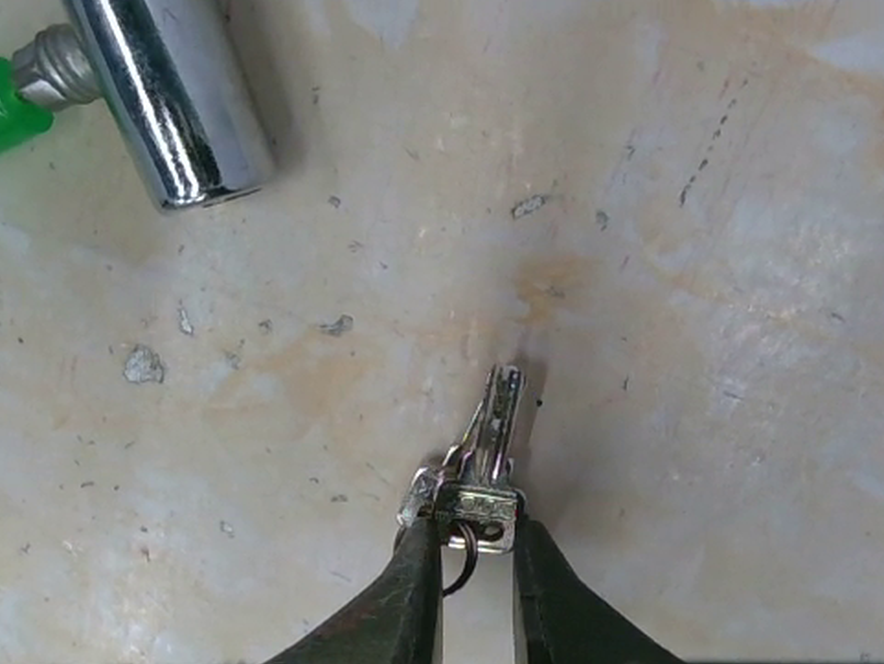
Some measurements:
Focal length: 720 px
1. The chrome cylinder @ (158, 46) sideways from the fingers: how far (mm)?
left 47
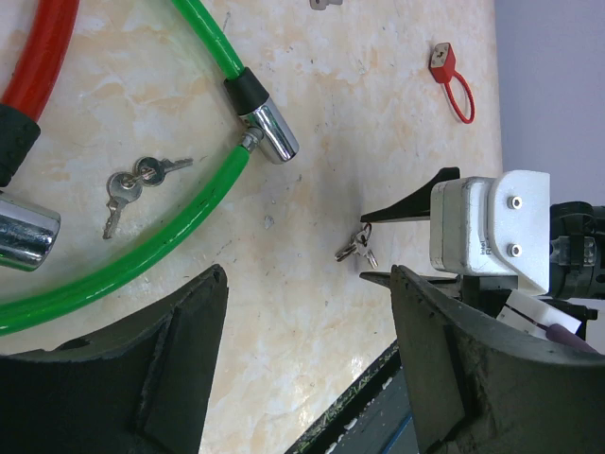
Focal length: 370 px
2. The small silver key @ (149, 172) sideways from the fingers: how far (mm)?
left 76
